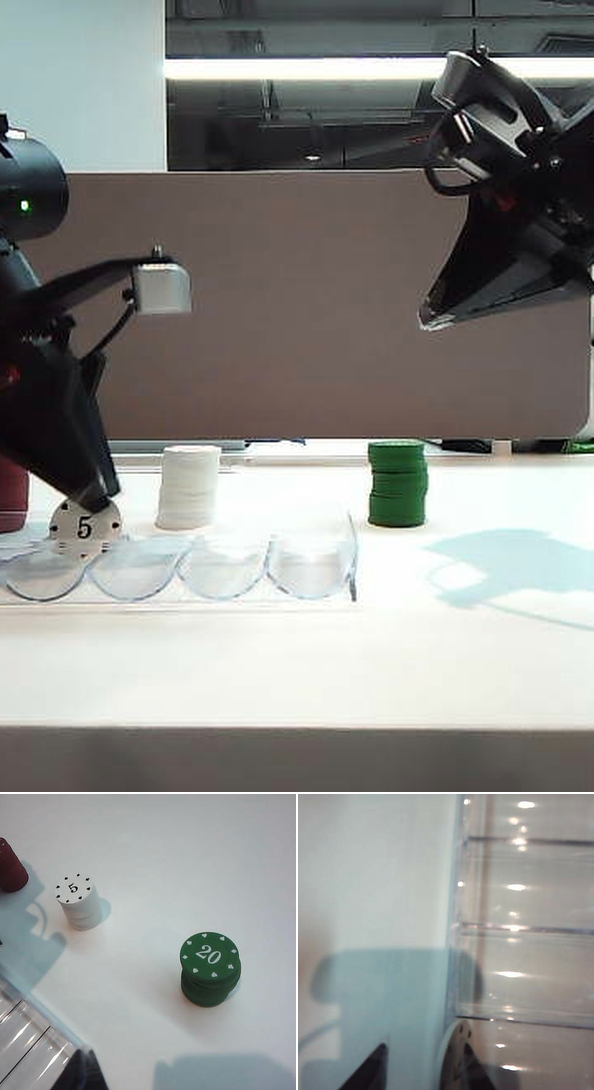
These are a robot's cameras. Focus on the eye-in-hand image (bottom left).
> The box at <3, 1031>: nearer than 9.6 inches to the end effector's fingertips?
yes
